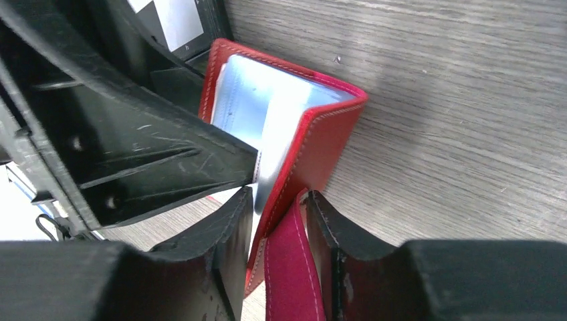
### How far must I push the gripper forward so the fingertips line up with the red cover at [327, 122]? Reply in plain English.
The gripper's remaining advance to be level with the red cover at [327, 122] is 0.6 cm.

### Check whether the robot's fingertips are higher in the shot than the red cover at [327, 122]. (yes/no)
No.

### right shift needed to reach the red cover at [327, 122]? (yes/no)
Yes.

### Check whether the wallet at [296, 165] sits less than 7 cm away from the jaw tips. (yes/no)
Yes.

